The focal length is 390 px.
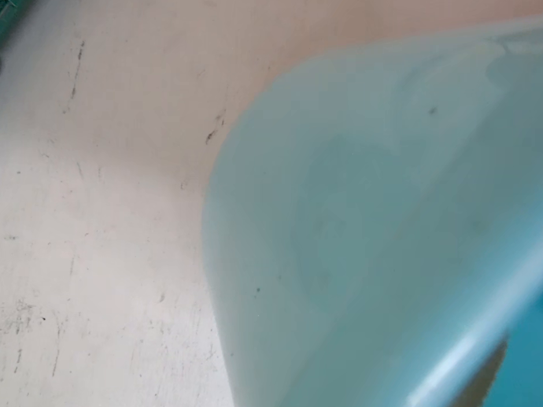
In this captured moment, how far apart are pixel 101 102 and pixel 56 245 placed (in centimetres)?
9.2

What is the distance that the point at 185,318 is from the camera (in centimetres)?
25.1

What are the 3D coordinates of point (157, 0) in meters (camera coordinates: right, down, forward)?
(-0.078, -0.127, 0.279)

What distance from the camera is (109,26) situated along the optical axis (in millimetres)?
271

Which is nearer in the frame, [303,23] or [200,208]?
[200,208]

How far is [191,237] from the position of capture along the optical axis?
260 mm

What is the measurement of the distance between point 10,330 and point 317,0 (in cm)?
29.6

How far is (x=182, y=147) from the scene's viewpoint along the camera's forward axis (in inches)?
10.53

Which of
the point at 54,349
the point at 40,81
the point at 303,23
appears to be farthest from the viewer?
the point at 303,23

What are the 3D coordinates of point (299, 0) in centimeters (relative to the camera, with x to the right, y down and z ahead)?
(2.0, -13.5, 29.8)

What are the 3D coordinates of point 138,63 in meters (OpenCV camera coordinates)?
(-0.089, -0.086, 0.271)

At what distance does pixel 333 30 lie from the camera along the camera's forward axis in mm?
299

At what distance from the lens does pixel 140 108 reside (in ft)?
0.87

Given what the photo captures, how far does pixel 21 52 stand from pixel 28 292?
14.3 centimetres

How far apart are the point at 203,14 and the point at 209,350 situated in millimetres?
216

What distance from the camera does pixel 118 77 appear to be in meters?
0.27

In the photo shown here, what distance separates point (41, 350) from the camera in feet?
0.77

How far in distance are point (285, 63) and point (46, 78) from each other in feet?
0.52

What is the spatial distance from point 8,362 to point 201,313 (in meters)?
0.12

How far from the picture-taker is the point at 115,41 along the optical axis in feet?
0.89

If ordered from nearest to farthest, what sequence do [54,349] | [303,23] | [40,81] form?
1. [54,349]
2. [40,81]
3. [303,23]

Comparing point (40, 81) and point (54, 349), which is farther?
point (40, 81)

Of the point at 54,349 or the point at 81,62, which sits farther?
the point at 81,62
